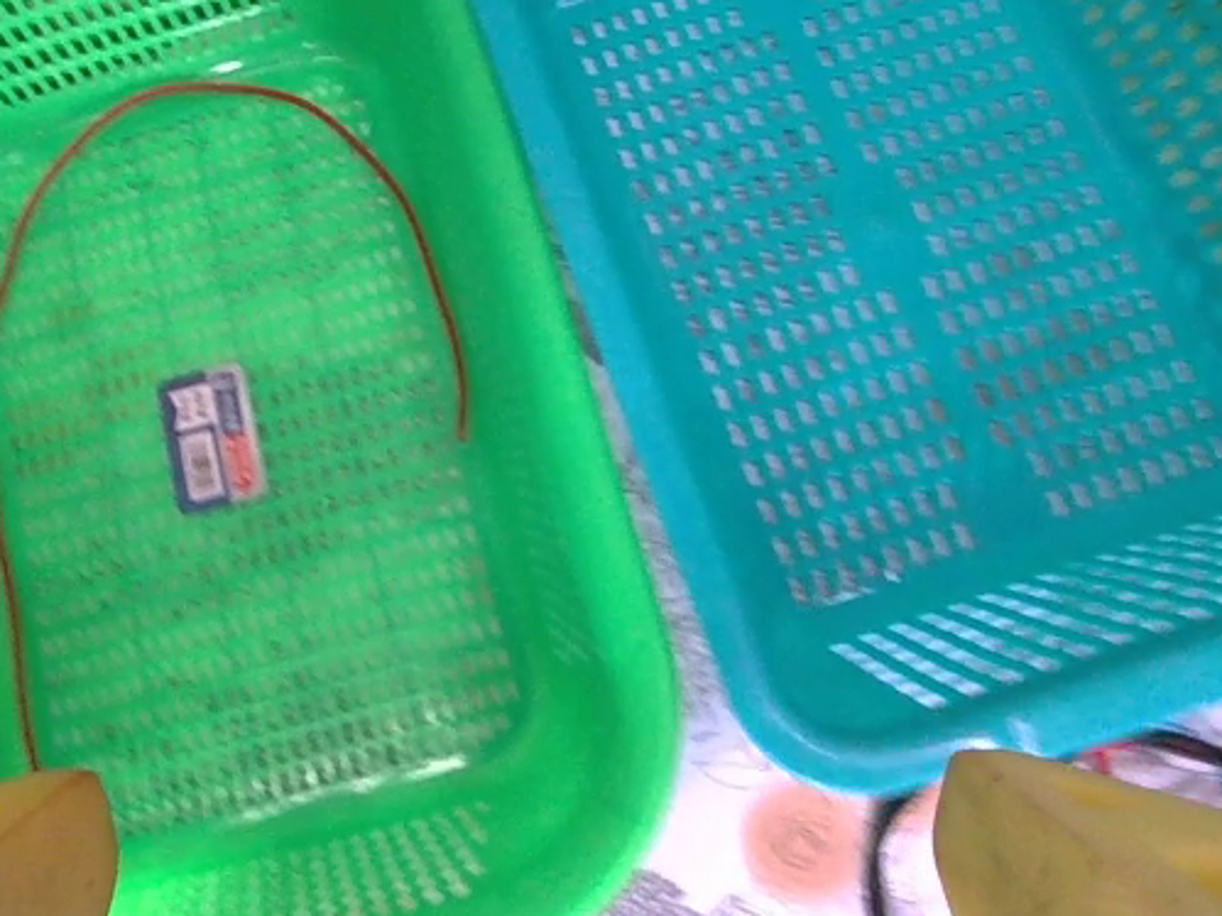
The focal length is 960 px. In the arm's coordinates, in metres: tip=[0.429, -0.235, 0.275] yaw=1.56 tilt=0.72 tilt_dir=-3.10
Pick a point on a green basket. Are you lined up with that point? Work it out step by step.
Green basket: at (366, 696)
Spot straight below the gripper: (550, 748)
Offset right in the picture ≈ -0.067 m
Offset up in the picture ≈ 0.018 m
Picture right, in the arm's axes = (cos(yaw), sin(yaw)) = (cos(1.56), sin(1.56)) = (0.011, 1.000)
Picture up, in the arm's axes = (-sin(yaw), cos(yaw)) = (-1.000, 0.011)
Move = offset right * picture right + offset up * picture up = -0.067 * (0.011, 1.000) + 0.018 * (-1.000, 0.011) = (-0.019, -0.067) m
New position = tip + move = (0.429, -0.235) + (-0.019, -0.067) = (0.410, -0.302) m
Length of the move = sqrt((-0.019)^2 + (-0.067)^2) = 0.070 m
Lined up (within 0.02 m)? 0.070 >= 0.02, so no
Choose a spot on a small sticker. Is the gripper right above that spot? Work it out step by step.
Small sticker: at (209, 415)
Spot straight below the gripper: (550, 748)
Offset right in the picture ≈ -0.129 m
Offset up in the picture ≈ 0.125 m
Picture right, in the arm's axes = (cos(yaw), sin(yaw)) = (cos(1.56), sin(1.56)) = (0.011, 1.000)
Picture up, in the arm's axes = (-sin(yaw), cos(yaw)) = (-1.000, 0.011)
Move = offset right * picture right + offset up * picture up = -0.129 * (0.011, 1.000) + 0.125 * (-1.000, 0.011) = (-0.126, -0.128) m
New position = tip + move = (0.429, -0.235) + (-0.126, -0.128) = (0.303, -0.363) m
Length of the move = sqrt((-0.126)^2 + (-0.128)^2) = 0.180 m
Lined up (within 0.02 m)? 0.180 >= 0.02, so no
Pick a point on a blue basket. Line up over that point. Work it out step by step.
Blue basket: at (904, 150)
Spot straight below the gripper: (550, 748)
Offset right in the picture ≈ 0.146 m
Offset up in the picture ≈ 0.224 m
Picture right, in the arm's axes = (cos(yaw), sin(yaw)) = (cos(1.56), sin(1.56)) = (0.011, 1.000)
Picture up, in the arm's axes = (-sin(yaw), cos(yaw)) = (-1.000, 0.011)
Move = offset right * picture right + offset up * picture up = 0.146 * (0.011, 1.000) + 0.224 * (-1.000, 0.011) = (-0.222, 0.148) m
New position = tip + move = (0.429, -0.235) + (-0.222, 0.148) = (0.207, -0.087) m
Length of the move = sqrt((-0.222)^2 + 0.148^2) = 0.267 m
Already lined up (within 0.02 m)? 0.267 >= 0.02, so no
